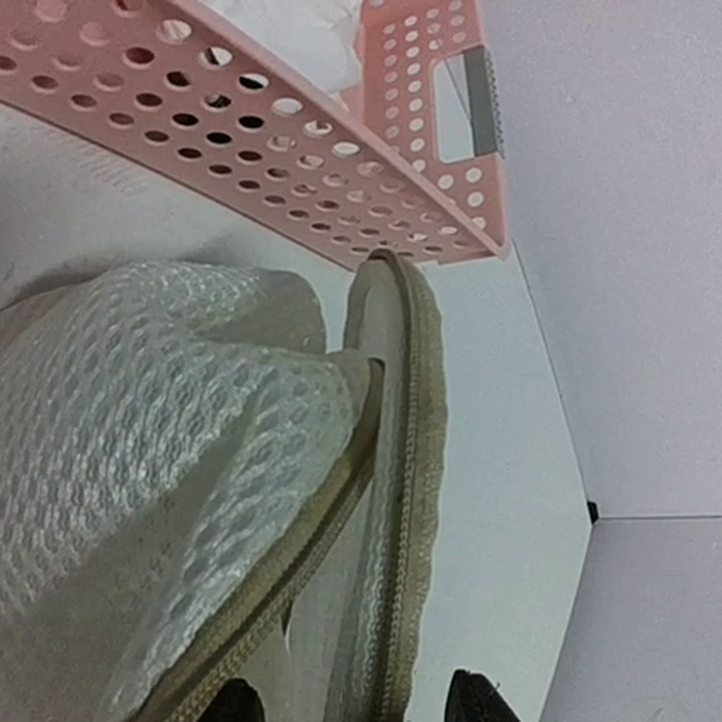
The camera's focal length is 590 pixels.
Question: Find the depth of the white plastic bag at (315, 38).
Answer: About 0.234 meters.

